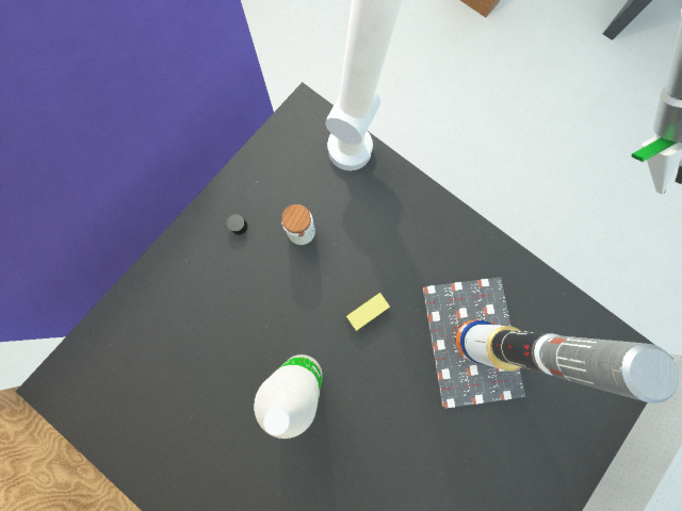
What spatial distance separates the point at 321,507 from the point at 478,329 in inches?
18.17

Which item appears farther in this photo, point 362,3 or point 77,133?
point 77,133

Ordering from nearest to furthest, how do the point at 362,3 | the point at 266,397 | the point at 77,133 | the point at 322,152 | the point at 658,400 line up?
1. the point at 658,400
2. the point at 362,3
3. the point at 266,397
4. the point at 77,133
5. the point at 322,152

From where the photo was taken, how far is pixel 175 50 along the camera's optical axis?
2.284ft

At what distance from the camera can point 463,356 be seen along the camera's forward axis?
2.341ft

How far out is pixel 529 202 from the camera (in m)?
1.76

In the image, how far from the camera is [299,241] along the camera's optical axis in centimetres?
72.5

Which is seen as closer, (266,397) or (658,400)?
(658,400)

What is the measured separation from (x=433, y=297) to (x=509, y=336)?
8.64 inches

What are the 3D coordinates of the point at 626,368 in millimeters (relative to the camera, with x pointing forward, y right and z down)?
(320, 262, 104)

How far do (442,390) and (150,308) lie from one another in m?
0.63

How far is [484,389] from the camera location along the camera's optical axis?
70.9 cm

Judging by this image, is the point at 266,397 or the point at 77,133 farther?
the point at 77,133

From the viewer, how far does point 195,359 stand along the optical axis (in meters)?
0.72

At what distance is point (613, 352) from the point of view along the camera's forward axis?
33.9 cm

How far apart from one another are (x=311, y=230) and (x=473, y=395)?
0.47 metres

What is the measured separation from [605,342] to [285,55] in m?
2.00

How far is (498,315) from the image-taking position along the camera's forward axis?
0.73 meters

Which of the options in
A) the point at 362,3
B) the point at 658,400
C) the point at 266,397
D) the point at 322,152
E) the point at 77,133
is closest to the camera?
the point at 658,400

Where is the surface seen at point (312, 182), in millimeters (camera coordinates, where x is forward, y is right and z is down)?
(793, -64, -166)

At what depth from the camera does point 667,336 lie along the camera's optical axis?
166.0cm

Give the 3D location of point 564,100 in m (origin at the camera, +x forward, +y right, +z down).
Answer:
(1.864, 1.194, -0.829)

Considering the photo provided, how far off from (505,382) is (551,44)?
2.04 meters
